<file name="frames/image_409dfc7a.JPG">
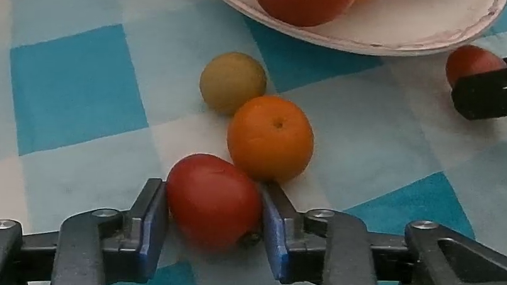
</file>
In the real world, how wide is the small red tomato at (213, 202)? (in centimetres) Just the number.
2.7

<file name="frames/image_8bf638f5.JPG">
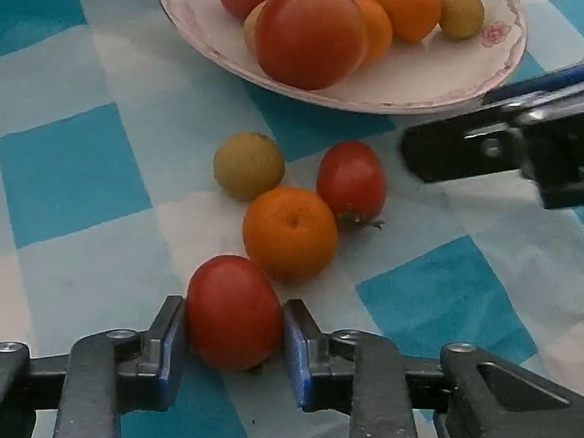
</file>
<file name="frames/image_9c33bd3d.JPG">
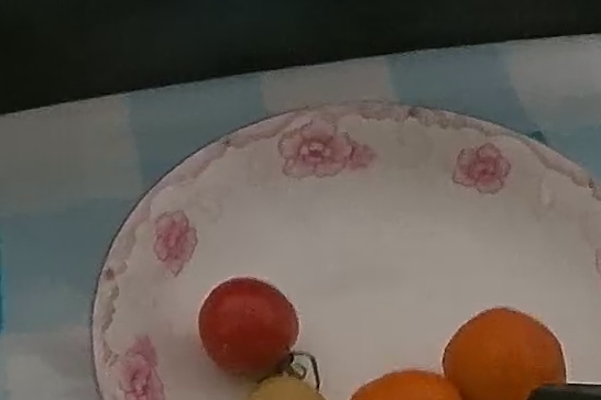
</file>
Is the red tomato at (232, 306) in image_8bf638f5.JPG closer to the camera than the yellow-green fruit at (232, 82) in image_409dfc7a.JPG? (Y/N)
Y

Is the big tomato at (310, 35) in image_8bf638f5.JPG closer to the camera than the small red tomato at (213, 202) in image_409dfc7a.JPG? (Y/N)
N

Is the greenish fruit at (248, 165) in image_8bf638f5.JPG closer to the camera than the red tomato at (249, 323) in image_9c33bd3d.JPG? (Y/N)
Y

